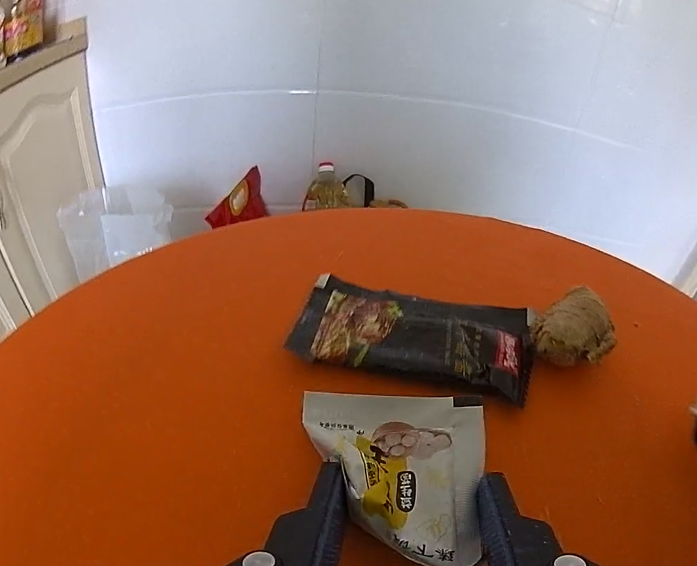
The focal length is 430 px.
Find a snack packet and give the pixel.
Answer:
(404, 477)

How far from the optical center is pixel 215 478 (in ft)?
0.465

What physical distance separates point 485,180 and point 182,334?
81.3 centimetres

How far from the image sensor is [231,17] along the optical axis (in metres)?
0.664

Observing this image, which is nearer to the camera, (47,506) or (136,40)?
(47,506)

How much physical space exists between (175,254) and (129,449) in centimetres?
11.8

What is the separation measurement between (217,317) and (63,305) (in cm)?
9.6

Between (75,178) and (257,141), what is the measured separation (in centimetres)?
41.3

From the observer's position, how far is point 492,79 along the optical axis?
0.731 metres

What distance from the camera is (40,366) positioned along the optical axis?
0.570 ft

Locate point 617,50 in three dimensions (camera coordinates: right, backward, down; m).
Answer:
(0.489, -0.650, -0.481)

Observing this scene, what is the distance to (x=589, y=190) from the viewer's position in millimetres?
873

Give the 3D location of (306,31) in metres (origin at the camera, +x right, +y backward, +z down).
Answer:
(-0.087, -0.687, -0.448)

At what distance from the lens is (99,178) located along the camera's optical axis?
86.6 centimetres

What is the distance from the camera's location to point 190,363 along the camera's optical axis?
0.179 meters

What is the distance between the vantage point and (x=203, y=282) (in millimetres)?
218

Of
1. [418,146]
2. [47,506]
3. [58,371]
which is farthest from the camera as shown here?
[418,146]

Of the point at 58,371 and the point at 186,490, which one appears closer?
the point at 186,490
